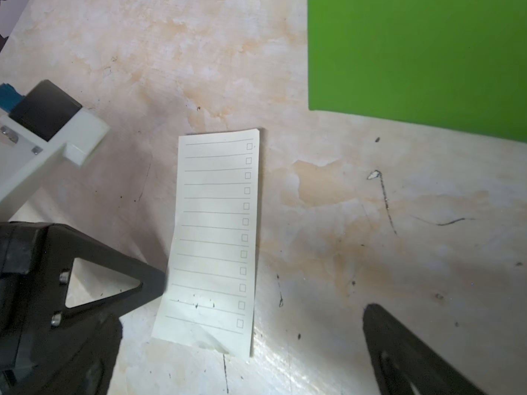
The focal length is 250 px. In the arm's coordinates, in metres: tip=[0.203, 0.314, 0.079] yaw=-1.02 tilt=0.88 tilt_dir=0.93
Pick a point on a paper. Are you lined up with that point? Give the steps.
Paper: at (203, 317)
Spot straight below the gripper: (288, 304)
Gap right in the image ≈ -0.060 m
Gap up in the image ≈ -0.011 m
Image right, in the arm's axes = (cos(yaw), sin(yaw)) = (cos(-1.02), sin(-1.02)) = (0.523, -0.852)
Image up, in the arm's axes = (-sin(yaw), cos(yaw)) = (0.852, 0.523)
Move = gap right × image right + gap up × image up = -0.060 × (0.523, -0.852) + (-0.011) × (0.852, 0.523) = (-0.041, 0.045) m
Goal = tip + move = (0.203, 0.314) + (-0.041, 0.045) = (0.162, 0.359) m
Distance to move = √((-0.041)² + 0.045²) = 0.061 m
Lined up (within 0.02 m)? 0.061 ≥ 0.02, so no
